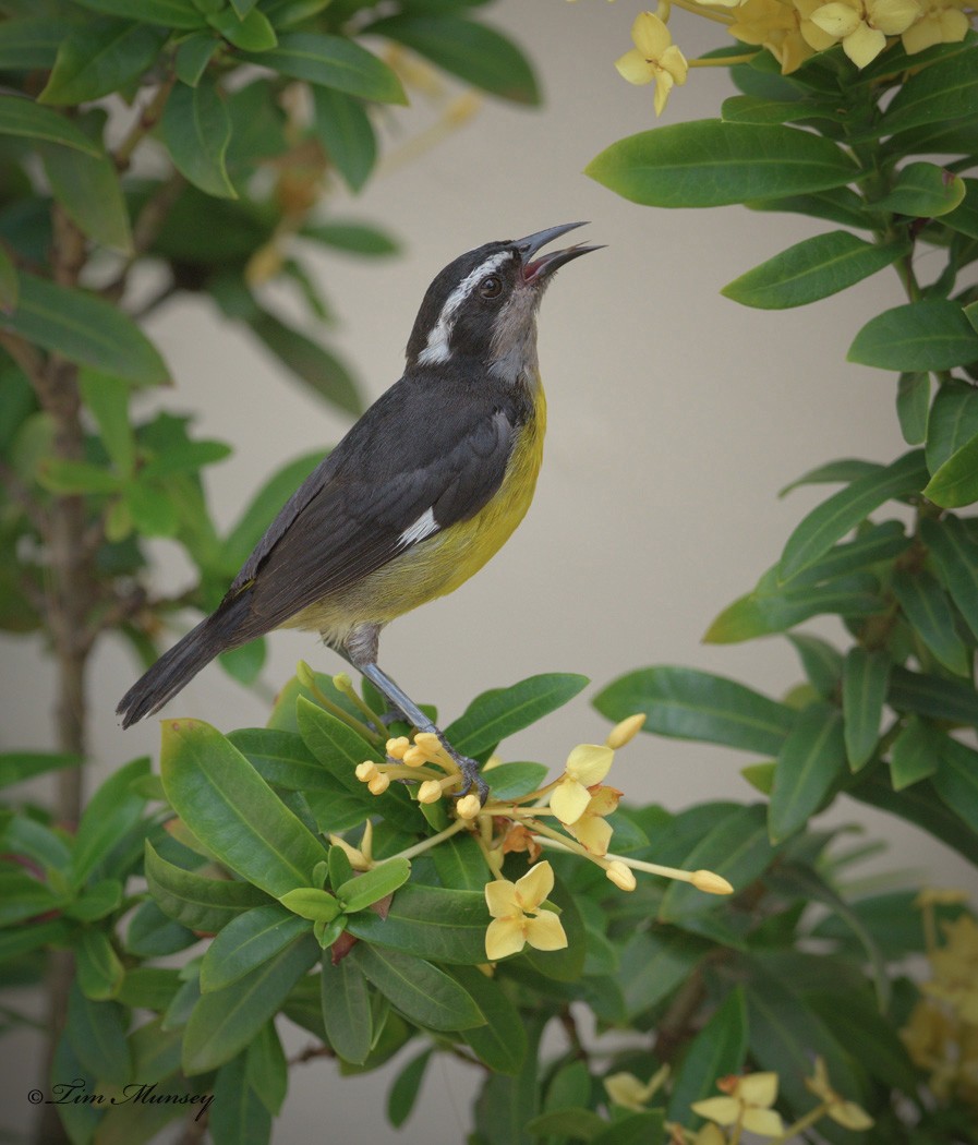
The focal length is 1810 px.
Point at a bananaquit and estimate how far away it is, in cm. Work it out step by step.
Position in the image: (402, 484)
Edges: (132, 723), (581, 224)
Size in the image = √((581 − 132)² + (723 − 224)²) = 671 px
Actual size ≈ 11.2 cm
Distance from the camera = focal length × actual size ÷ size in the image = 1810 × 11.2 ÷ 671 = 30.2 cm
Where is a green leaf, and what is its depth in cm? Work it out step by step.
Position in the image: (720, 165)
Edges: (587, 167), (852, 163)
Size in the image = √((852 − 587)² + (167 − 163)²) = 265 px
Actual size ≈ 4.3 cm
Distance from the camera = focal length × actual size ÷ size in the image = 1810 × 4.3 ÷ 265 = 29.4 cm
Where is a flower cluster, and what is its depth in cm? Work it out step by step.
Position in the image: (526, 829)
Edges: (358, 768), (728, 891)
Size in the image = √((728 − 358)² + (891 − 768)²) = 390 px
Actual size ≈ 5.9 cm
Distance from the camera = focal length × actual size ÷ size in the image = 1810 × 5.9 ÷ 390 = 27.4 cm
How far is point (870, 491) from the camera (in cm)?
30.4
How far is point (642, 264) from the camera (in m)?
0.35
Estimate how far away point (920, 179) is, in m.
0.29
